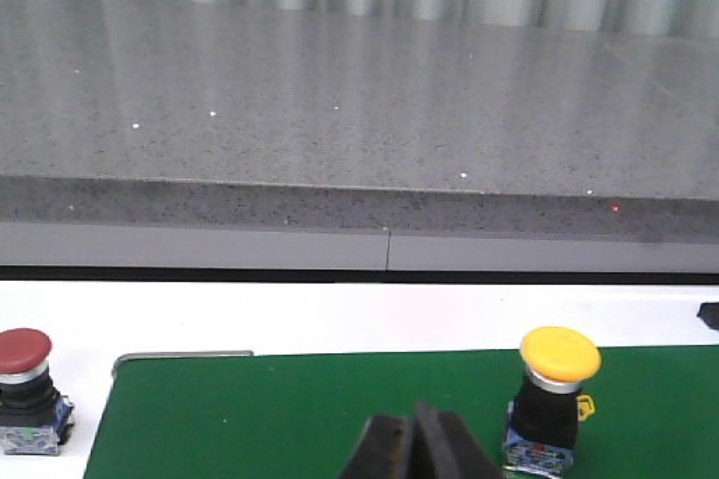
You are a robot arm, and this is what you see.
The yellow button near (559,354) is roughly 0.04 m across.
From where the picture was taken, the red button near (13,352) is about 0.39 m away.
